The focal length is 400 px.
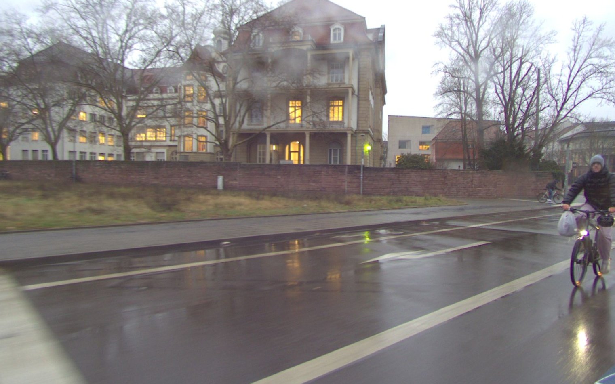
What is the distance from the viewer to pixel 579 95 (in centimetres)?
3511

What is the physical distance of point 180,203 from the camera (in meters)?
14.5

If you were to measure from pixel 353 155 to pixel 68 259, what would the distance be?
3890 cm

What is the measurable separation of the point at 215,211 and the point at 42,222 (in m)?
5.31

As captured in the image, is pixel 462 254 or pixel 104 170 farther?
pixel 104 170

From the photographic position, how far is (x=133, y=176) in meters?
37.1

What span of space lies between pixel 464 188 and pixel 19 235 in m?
31.4

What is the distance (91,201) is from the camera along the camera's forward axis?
1318 cm

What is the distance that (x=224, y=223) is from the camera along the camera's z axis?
38.7ft

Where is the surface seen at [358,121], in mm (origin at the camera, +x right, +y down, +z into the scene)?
(5626, -7510, 44415)

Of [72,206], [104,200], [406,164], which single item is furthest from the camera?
[406,164]

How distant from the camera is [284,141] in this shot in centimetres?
4632

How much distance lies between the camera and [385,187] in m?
32.4

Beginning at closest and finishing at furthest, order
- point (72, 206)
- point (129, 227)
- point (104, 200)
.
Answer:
point (129, 227), point (72, 206), point (104, 200)

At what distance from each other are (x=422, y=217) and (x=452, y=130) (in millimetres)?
46423

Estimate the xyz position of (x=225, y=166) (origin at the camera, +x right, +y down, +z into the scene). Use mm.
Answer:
(-7110, -2165, 34318)

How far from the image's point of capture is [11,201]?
13486 mm

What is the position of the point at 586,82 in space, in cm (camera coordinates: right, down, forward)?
(2304, -869, 3432)

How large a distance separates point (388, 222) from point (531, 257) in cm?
612

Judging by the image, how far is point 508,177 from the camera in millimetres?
35035

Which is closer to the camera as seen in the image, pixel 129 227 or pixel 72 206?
pixel 129 227

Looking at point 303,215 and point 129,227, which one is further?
point 303,215

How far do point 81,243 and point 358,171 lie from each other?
25.7 metres
